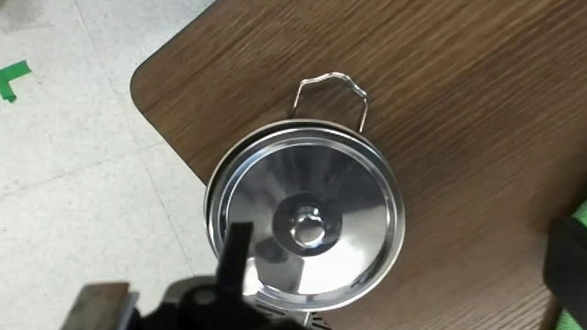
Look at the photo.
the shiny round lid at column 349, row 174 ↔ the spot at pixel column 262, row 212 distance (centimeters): 4.3
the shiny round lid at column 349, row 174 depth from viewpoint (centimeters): 23.9
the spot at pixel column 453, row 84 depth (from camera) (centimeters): 27.6
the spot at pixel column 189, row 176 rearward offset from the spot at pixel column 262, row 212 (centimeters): 74.8
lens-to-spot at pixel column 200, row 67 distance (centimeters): 27.9
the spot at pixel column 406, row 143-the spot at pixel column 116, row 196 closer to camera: spot at pixel column 406, row 143
